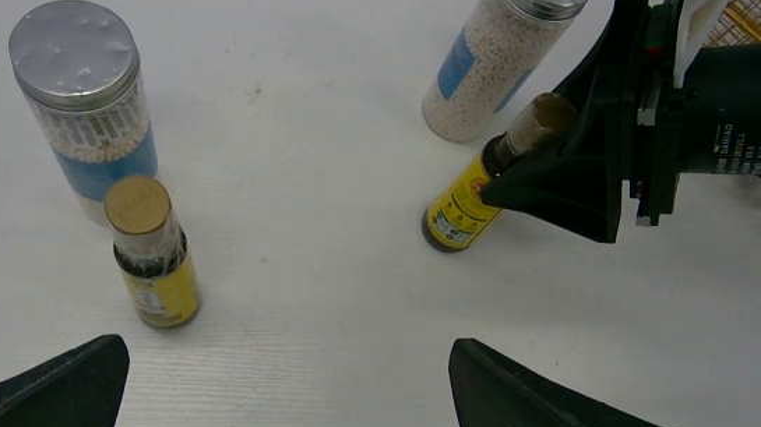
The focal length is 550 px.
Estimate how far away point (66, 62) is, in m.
0.249
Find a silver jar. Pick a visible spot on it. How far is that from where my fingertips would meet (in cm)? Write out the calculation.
Where the fingertips would meet: at (288, 347), depth ≈ 14.9 cm
Silver jar: at (73, 49), depth ≈ 25.1 cm
Forward = object depth - fingertip depth = 25.1 - 14.9 = 10.2 cm
Right of the fingertips ≈ -10.4 cm
Down from the fingertips ≈ -12.7 cm
Distance = sqrt(forward^2 + right^2 + down^2) = sqrt(10.2^2 + (-10.4)^2 + (-12.7)^2) = 19.3 cm
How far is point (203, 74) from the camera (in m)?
0.432
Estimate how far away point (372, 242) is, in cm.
41.0
